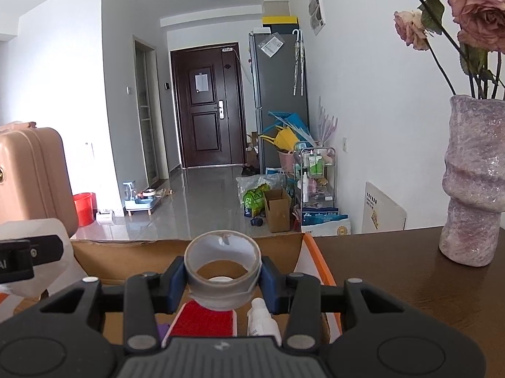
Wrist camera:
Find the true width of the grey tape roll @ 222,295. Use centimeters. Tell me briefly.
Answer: Probably around 3.6 cm.
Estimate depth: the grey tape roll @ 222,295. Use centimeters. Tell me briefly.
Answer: I'd estimate 12.1 cm.
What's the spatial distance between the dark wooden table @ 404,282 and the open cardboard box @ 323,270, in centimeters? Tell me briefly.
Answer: Straight line: 16.1 cm.
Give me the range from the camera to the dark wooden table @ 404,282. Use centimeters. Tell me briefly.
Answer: About 28.1 cm from the camera.
